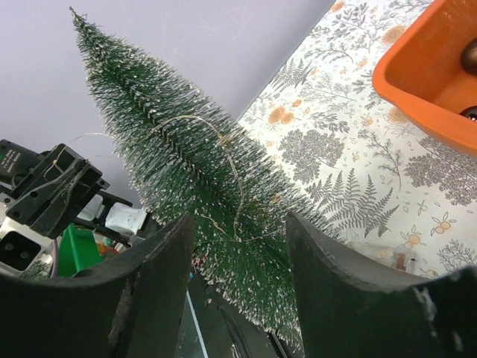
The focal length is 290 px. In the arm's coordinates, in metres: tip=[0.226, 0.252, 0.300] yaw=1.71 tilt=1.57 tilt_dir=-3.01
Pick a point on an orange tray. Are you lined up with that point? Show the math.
Orange tray: pixel (419, 76)
Going straight down, the gripper lands at: (418, 326)
Gap right in the picture ≈ 0.127 m
Gap up in the picture ≈ 0.268 m
Picture right, in the arm's axes = (cos(yaw), sin(yaw)) = (cos(1.71), sin(1.71)) = (-0.139, 0.990)
Picture up, in the arm's axes = (-sin(yaw), cos(yaw)) = (-0.990, -0.139)
Move = gap right × picture right + gap up × picture up = 0.127 × (-0.139, 0.990) + 0.268 × (-0.990, -0.139) = (-0.283, 0.088) m
Target = tip + move = (0.226, 0.252) + (-0.283, 0.088) = (-0.057, 0.340) m
Distance to move = √((-0.283)² + 0.088²) = 0.296 m
Lined up (within 0.02 m)? 0.296 ≥ 0.02, so no
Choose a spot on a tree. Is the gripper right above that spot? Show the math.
Tree: pixel (191, 160)
Going straight down, the gripper lands at: (418, 326)
Gap right in the picture ≈ -0.041 m
Gap up in the picture ≈ 0.066 m
Picture right, in the arm's axes = (cos(yaw), sin(yaw)) = (cos(1.71), sin(1.71)) = (-0.139, 0.990)
Picture up, in the arm's axes = (-sin(yaw), cos(yaw)) = (-0.990, -0.139)
Move = gap right × picture right + gap up × picture up = -0.041 × (-0.139, 0.990) + 0.066 × (-0.990, -0.139) = (-0.060, -0.050) m
Target = tip + move = (0.226, 0.252) + (-0.060, -0.050) = (0.166, 0.202) m
Distance to move = √((-0.060)² + (-0.050)²) = 0.078 m
Lined up (within 0.02 m)? 0.078 ≥ 0.02, so no
